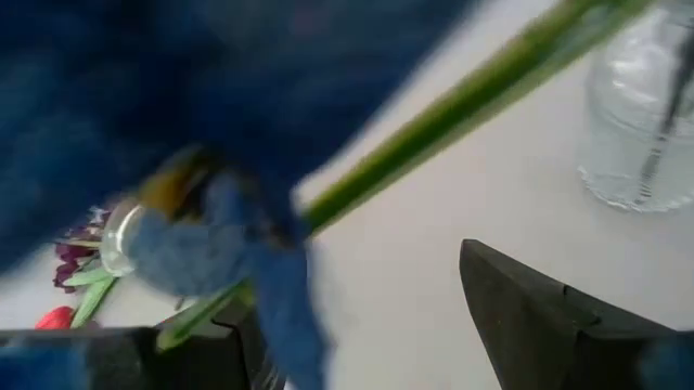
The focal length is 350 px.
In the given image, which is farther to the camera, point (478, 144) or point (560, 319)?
point (478, 144)

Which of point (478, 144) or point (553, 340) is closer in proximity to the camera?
point (553, 340)

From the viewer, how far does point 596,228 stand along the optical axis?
0.20m

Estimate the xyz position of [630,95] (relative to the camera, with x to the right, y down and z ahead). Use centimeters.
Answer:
(11.2, -4.2, 13.9)

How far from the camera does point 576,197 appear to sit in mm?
210

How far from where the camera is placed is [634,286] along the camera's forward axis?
0.18 meters

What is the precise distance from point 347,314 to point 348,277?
0.087 ft

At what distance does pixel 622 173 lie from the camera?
0.19m

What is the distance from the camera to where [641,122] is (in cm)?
14.4

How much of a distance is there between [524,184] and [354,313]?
0.14m

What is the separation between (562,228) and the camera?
0.680ft

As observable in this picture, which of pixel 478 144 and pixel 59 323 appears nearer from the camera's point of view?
pixel 478 144

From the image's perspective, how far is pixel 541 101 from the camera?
239mm

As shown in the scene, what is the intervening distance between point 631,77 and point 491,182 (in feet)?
0.35

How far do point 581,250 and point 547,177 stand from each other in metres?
0.05

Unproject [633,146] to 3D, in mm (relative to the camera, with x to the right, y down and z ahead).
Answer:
(131, -25, 161)

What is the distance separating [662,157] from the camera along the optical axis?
6.22 inches

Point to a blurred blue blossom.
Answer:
(227, 260)
